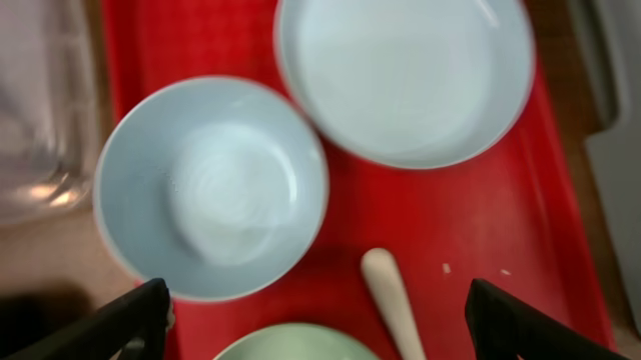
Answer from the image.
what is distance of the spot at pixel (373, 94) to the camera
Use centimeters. ~23.8 centimeters.
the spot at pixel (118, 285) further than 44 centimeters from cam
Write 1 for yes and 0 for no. 0
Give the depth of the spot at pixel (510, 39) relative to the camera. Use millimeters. ~244 millimeters.
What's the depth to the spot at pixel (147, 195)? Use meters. ~0.194 meters.
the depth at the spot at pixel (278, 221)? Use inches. ~8.6 inches.
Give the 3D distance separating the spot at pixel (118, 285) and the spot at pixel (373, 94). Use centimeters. ~21.4 centimeters.
